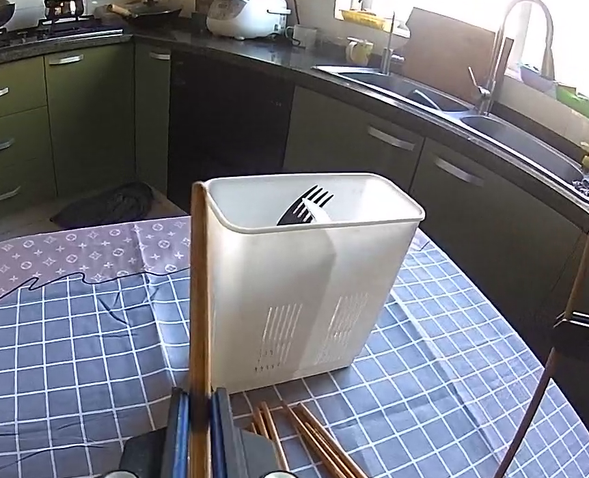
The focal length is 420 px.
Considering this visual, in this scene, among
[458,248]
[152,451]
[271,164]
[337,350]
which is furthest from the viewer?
[271,164]

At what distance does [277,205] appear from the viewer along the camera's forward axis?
294 millimetres

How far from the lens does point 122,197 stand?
6.079 feet

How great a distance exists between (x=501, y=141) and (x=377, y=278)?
1027 millimetres

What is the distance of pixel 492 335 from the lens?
444mm

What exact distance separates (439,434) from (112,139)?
1797mm

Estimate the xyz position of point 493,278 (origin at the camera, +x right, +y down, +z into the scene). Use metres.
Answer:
(0.464, 0.073, 0.891)

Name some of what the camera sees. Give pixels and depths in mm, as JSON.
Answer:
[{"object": "black fork", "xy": [307, 202], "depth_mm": 257}, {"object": "white grid", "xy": [63, 358], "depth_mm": 302}, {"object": "light wooden chopstick", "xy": [200, 328], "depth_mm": 125}]

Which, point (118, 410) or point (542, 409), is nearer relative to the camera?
point (118, 410)

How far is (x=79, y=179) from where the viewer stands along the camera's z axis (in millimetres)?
1700

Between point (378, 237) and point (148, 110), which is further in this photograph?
point (148, 110)

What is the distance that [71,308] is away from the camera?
351mm

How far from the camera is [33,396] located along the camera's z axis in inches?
10.38

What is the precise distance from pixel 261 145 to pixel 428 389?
3.437 feet

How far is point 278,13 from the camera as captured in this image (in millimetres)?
1553

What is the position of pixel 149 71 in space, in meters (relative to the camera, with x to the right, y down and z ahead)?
(-0.549, -0.704, 1.554)

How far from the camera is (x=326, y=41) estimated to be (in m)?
1.63

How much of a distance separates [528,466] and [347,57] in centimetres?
142.4
